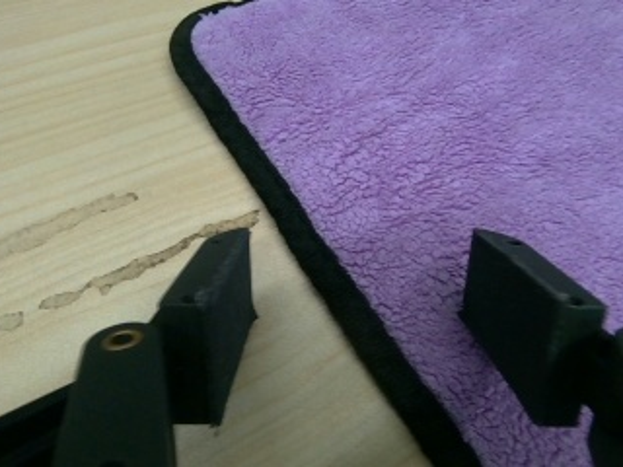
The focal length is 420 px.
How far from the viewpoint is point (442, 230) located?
12.3cm

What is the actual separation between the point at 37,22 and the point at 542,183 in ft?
0.667

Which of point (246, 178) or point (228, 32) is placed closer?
point (246, 178)

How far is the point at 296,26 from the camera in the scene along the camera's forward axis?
0.174m

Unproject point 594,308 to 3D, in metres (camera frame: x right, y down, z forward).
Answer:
(0.044, 0.012, 0.065)

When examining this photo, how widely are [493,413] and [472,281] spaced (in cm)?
3.3

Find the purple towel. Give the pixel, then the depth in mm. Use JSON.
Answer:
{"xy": [514, 127], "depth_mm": 144}

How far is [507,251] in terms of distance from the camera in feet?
0.265

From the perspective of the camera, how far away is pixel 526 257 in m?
0.079

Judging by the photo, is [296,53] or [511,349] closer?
[511,349]

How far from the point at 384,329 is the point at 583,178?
85 mm

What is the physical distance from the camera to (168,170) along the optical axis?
13.4 cm

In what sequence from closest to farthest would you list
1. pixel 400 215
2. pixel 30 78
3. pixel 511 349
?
pixel 511 349 → pixel 400 215 → pixel 30 78

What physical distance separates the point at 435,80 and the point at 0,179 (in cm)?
14.9

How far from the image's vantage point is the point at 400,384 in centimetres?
10.0

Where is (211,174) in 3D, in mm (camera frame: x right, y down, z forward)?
(-31, -19, 133)

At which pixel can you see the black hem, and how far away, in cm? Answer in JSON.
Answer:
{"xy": [300, 228], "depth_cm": 12.2}

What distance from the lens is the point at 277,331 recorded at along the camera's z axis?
107 mm

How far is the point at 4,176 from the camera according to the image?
133mm
